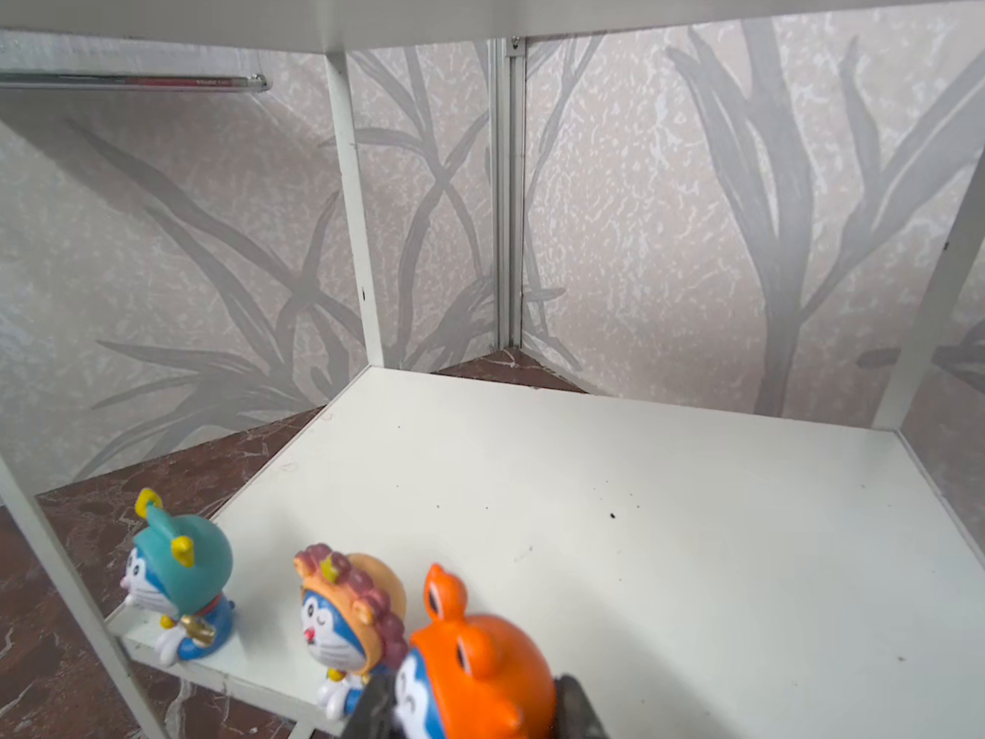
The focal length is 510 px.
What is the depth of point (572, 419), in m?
0.269
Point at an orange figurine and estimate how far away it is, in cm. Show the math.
Pixel: (471, 678)
Edge pixels: (395, 709), (554, 709)
Apparent span = 554 - 395 = 159 px
Actual span ~ 2.5 cm
Depth = focal length * actual span / apparent span = 510 * 2.5 / 159 = 8.0 cm
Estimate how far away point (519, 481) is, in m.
0.229
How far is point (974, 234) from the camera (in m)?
0.204
